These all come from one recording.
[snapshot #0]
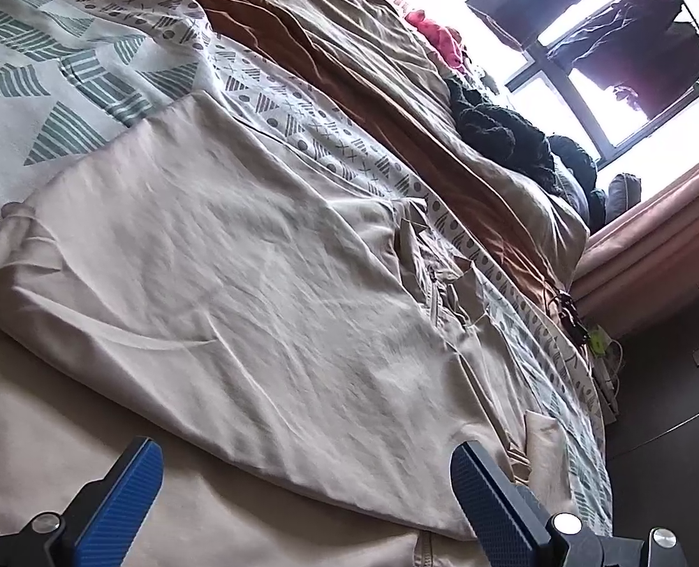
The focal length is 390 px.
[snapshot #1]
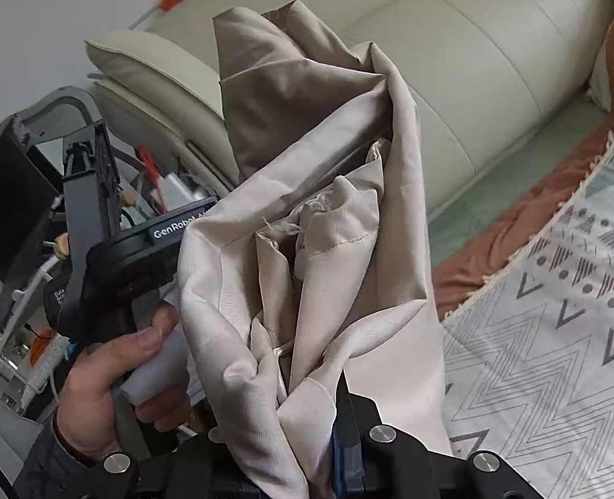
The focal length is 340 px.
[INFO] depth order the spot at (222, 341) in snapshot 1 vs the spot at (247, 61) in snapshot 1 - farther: the spot at (247, 61) in snapshot 1
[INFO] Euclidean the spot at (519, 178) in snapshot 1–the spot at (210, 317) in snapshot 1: 28 inches
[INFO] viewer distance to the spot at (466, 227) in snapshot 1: 24 inches
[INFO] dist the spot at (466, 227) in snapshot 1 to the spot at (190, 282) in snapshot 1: 24 inches
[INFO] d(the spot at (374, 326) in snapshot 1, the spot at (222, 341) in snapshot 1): 2 inches
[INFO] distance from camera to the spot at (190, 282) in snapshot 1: 3 inches
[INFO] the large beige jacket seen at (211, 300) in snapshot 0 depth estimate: 8 inches
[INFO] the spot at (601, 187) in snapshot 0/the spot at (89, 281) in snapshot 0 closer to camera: the spot at (89, 281) in snapshot 0
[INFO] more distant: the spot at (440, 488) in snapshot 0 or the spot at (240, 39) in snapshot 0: the spot at (240, 39) in snapshot 0
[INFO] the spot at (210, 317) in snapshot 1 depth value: 3 inches
